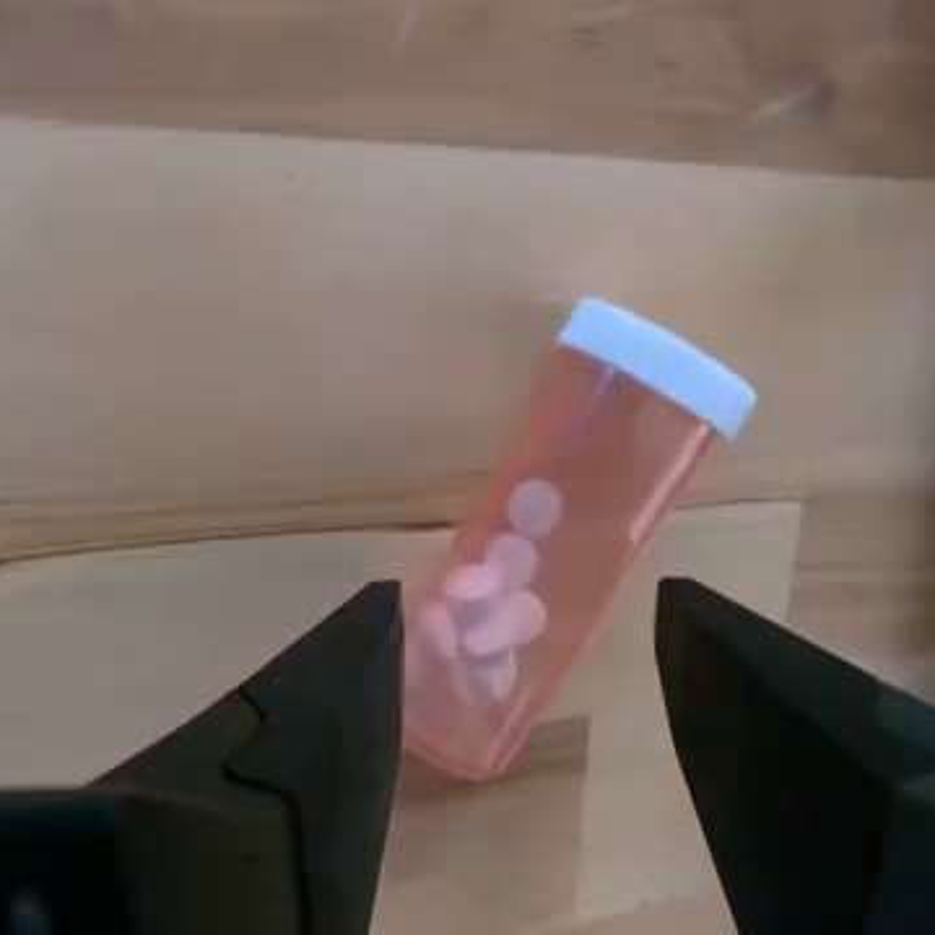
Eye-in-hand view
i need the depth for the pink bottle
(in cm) Approx. 12.2 centimeters
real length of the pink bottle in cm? Approx. 7.2 centimeters
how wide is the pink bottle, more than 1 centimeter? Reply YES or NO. YES
